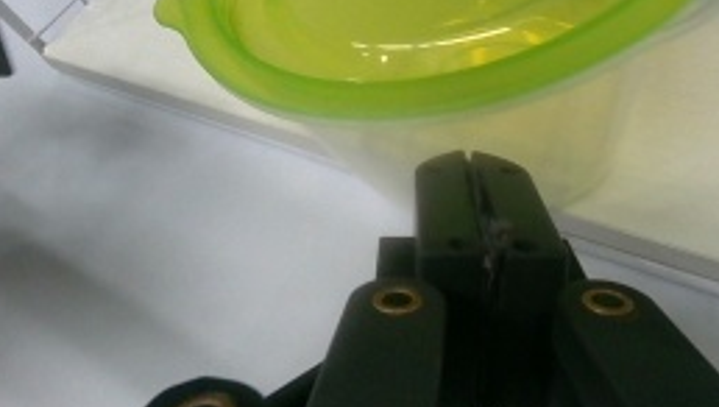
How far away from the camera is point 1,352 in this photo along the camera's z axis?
0.20 m

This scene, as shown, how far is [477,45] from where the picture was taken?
171mm

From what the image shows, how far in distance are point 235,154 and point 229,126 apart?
0.01m

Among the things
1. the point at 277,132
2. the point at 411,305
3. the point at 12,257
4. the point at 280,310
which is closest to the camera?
the point at 411,305

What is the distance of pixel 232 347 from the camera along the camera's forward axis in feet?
0.55

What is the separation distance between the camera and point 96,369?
0.18m

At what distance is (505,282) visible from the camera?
0.08 meters

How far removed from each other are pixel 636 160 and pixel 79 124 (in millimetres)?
211

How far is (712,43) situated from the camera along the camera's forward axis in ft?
0.49

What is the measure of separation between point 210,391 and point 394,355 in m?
0.02

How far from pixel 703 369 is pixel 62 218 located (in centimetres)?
21.4

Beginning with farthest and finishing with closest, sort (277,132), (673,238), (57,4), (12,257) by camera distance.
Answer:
(57,4) > (12,257) > (277,132) > (673,238)

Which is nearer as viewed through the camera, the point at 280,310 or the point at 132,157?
the point at 280,310

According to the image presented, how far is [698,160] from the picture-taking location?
0.14 m

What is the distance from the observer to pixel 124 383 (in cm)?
17.5

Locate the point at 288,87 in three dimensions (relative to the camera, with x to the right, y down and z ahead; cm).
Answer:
(-1.7, -2.8, 14.4)

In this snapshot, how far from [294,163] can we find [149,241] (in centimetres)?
5.3

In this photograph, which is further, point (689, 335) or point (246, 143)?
point (246, 143)

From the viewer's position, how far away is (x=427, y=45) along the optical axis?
17.8 centimetres

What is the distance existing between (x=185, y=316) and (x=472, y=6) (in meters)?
0.13

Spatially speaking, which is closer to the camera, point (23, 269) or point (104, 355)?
point (104, 355)

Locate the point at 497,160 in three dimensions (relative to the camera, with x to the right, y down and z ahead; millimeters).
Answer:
(24, -8, 104)

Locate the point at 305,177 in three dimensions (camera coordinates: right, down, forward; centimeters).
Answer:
(-1.7, -0.9, 19.3)
